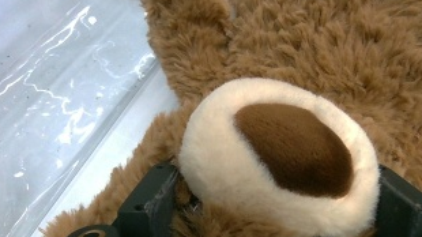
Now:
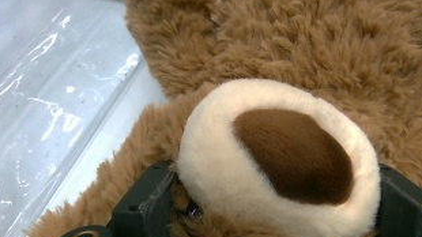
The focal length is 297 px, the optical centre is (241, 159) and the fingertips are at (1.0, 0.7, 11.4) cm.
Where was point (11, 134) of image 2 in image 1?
[21, 126]
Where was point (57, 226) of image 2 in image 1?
[71, 226]
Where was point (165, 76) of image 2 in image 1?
[180, 87]
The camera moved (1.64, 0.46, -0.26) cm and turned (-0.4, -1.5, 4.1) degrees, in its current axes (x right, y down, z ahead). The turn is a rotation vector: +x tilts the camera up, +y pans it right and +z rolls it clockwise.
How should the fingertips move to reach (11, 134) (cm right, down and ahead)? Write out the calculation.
In image 1: (21, 126)
Lens distortion: small
With the camera's turn undone = (21, 126) rotated by (0.4, 1.5, -4.1) degrees = (31, 140)
Parallax in x = 31 - 11 = 20 px
Pixels from centre = 31 - 241 = -210 px
Depth = (focal length * move right - pixels from centre * move ahead) / parallax = (297 * 1.64 - (-210) * (-0.26)) / 20 = (487.08 - 54.6) / 20 = 432.48 / 20 = 21.6 cm
Right of the camera ~ -16.9 cm
Down from the camera ~ -1.9 cm
Offset = (right, down, depth) - fingertips = (-16.9, -1.9, 21.6) - (1.0, 0.7, 11.4) = (-17.9, -2.6, 10.2) cm
Between the fingers? no
